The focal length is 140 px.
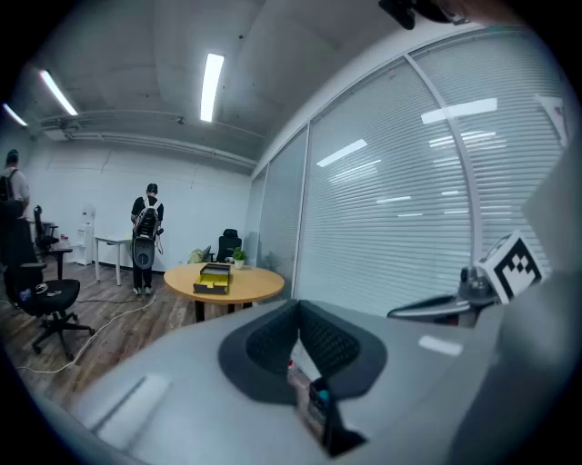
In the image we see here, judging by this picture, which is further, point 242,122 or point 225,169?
point 225,169

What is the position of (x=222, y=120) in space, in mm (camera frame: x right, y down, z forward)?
(-1585, -2505, 2365)

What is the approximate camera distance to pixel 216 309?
161.9 centimetres

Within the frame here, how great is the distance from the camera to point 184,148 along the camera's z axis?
6.942 ft

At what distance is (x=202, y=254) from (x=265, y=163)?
2061mm

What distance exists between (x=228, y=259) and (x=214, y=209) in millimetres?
1199

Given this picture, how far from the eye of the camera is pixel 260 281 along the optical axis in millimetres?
1045

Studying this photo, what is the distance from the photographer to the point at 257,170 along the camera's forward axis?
2767 mm

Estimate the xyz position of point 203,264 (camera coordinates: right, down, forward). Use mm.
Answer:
(-937, 346, 1261)

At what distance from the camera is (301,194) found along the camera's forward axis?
1.212 m

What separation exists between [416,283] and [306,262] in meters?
0.738

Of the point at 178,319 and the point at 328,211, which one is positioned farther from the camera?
the point at 178,319

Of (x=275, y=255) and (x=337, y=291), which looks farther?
(x=275, y=255)

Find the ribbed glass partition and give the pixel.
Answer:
[400, 181]

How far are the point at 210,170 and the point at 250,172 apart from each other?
0.990 metres

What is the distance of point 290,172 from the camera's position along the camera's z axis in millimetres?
1485

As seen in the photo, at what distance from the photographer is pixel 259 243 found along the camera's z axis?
2.026 metres

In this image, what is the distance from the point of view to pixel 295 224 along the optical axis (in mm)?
1266
